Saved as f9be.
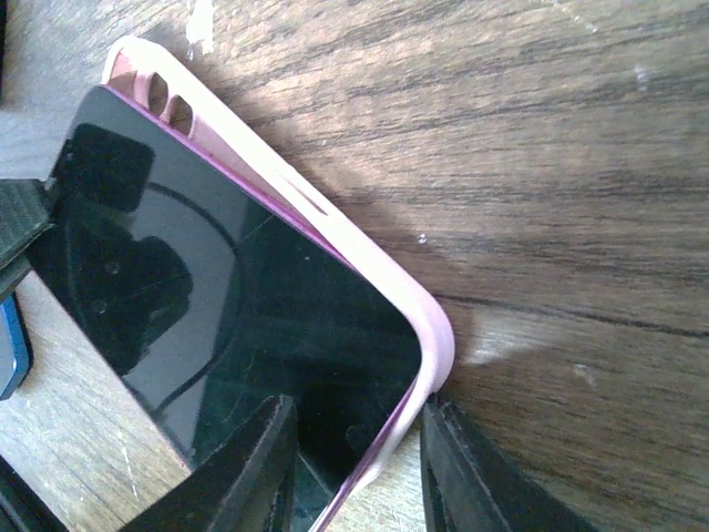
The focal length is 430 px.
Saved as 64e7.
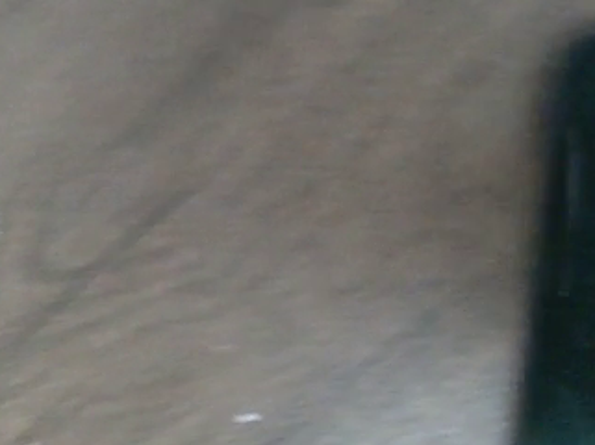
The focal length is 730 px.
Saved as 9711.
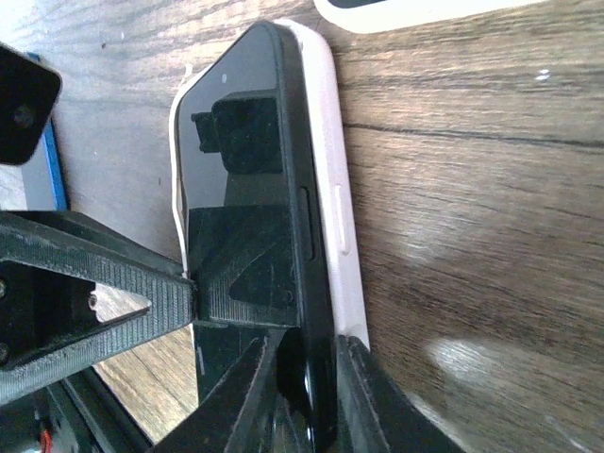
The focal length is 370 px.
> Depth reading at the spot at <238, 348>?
The camera is separated from the spot at <238, 348> by 11.5 centimeters.
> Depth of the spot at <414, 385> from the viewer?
Measured from the camera, the spot at <414, 385> is 9.4 centimeters away.
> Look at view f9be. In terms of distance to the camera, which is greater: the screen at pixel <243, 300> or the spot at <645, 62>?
Of the pair the screen at pixel <243, 300> and the spot at <645, 62>, the one farther out is the screen at pixel <243, 300>.
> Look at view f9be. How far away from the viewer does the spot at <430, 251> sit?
Relative to the camera, the spot at <430, 251> sits at a depth of 9.4 centimeters.
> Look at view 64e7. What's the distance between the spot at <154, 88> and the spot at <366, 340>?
A string stretched from the spot at <154, 88> to the spot at <366, 340> would measure 7.7 centimeters.
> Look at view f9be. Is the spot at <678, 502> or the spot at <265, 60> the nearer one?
Comparing the spot at <678, 502> and the spot at <265, 60>, the smaller distance from the camera belongs to the spot at <678, 502>.
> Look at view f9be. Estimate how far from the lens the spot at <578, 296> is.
As far as I can tell, the spot at <578, 296> is 7.7 centimeters from the camera.
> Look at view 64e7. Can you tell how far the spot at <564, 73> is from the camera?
From where the picture was taken, the spot at <564, 73> is about 14.8 centimeters away.
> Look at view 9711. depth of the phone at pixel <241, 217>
The picture puts the phone at pixel <241, 217> at a depth of 11.0 centimeters.
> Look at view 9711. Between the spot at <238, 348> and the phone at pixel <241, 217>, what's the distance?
Measured point to point, the spot at <238, 348> and the phone at pixel <241, 217> are 4.1 centimeters apart.
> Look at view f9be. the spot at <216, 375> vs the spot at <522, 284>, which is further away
Between the spot at <216, 375> and the spot at <522, 284>, the one lying at greater depth is the spot at <216, 375>.
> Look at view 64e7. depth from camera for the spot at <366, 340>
The camera is separated from the spot at <366, 340> by 16.3 centimeters.
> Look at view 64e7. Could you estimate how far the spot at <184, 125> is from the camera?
From where the picture was taken, the spot at <184, 125> is about 17.1 centimeters away.
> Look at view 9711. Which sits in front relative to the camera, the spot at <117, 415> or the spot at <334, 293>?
In the depth comparison of the spot at <117, 415> and the spot at <334, 293>, the closer one is the spot at <334, 293>.
